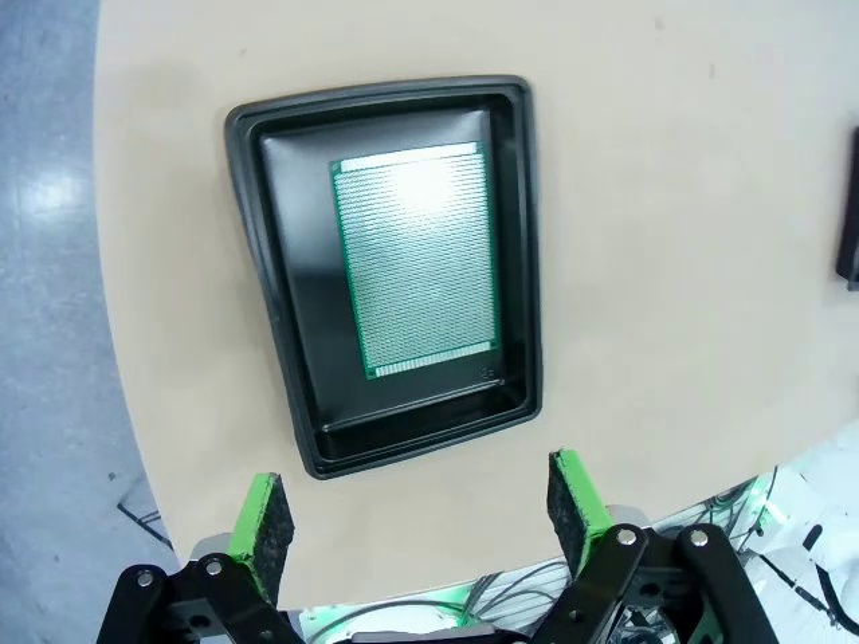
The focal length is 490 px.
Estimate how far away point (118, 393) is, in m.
0.99
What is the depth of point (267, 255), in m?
0.21
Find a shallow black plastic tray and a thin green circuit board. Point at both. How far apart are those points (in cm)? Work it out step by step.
Shallow black plastic tray: at (356, 421), depth ≈ 27.2 cm
Thin green circuit board: at (412, 207), depth ≈ 23.9 cm
Offset in the image plane ≈ 11.9 cm
Depth offset = 27.2 - 23.9 = 3.3 cm
Distance = sqrt(offset in the image plane^2 + depth offset^2) = sqrt(11.9^2 + 3.3^2) = 12.3 cm
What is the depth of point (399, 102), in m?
0.20
